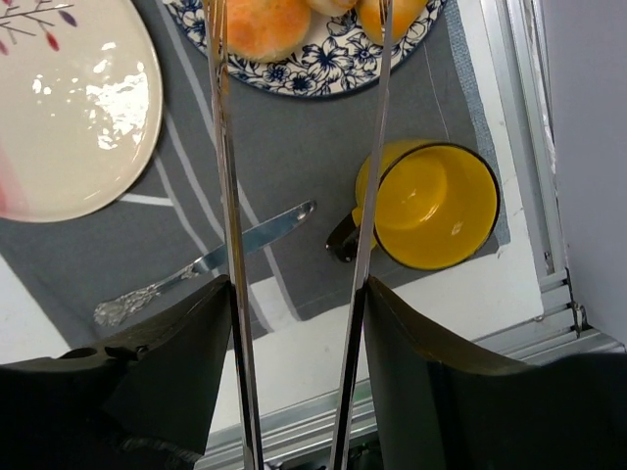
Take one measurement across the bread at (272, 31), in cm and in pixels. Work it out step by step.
Real size ≈ 5.3 cm
Edges: (227, 31), (307, 31)
Apparent size = 307 - 227 = 80 px
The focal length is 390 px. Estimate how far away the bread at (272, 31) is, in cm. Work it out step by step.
Depth = focal length * real size / apparent size = 390 * 5.3 / 80 = 25.8 cm
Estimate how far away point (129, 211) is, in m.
0.321
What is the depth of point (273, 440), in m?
0.417
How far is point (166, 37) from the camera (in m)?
0.285
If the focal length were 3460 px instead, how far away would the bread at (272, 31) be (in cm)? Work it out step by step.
Depth = focal length * real size / apparent size = 3460 * 5.3 / 80 = 229.2 cm
